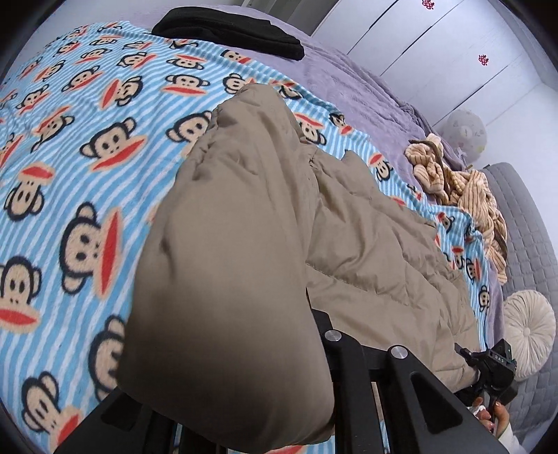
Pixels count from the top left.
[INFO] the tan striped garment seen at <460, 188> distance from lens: 56.4cm
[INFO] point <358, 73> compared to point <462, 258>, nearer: point <462, 258>
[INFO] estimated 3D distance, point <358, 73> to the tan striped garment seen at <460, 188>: 79.5cm
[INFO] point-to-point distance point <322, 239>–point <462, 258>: 59.0cm
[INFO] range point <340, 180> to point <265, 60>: 47.9cm
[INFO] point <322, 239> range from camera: 16.7cm
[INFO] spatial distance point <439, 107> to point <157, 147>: 240.4cm
